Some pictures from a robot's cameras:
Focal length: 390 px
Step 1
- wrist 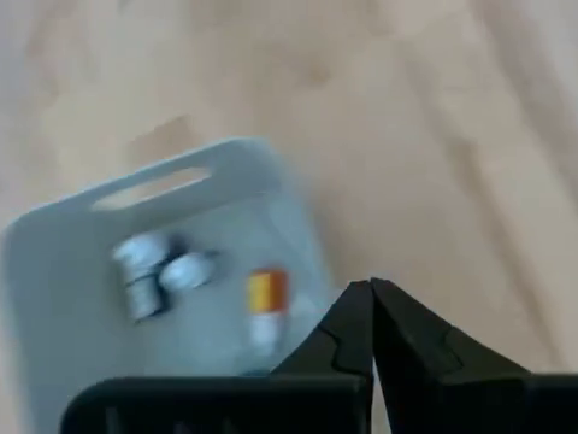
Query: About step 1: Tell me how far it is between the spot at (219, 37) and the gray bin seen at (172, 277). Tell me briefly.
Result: Looks like 151 mm.
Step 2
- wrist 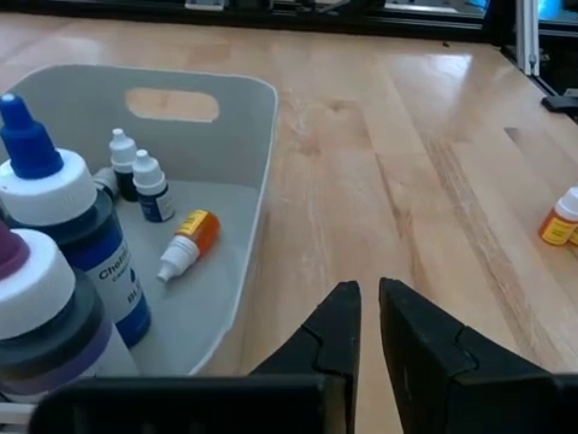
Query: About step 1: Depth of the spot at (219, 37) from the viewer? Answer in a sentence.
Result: It's roughly 251 mm from the lens.
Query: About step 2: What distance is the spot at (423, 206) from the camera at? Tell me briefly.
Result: 289 mm or so.
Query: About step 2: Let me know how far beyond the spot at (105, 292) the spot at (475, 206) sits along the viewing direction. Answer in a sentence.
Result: The spot at (475, 206) sits 122 mm further back.
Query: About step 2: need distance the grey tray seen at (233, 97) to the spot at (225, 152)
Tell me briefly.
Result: 40 mm or so.
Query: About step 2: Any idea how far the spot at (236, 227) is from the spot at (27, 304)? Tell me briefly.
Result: Just about 159 mm.
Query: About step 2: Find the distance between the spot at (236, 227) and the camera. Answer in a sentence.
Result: It's roughly 260 mm from the lens.
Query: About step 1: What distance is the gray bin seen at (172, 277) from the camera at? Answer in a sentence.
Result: That's 209 mm.
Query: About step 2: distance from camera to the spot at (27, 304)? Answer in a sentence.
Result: The spot at (27, 304) sits about 105 mm away.
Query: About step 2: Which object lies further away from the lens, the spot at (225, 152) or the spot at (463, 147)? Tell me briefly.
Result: The spot at (463, 147), I'd say.
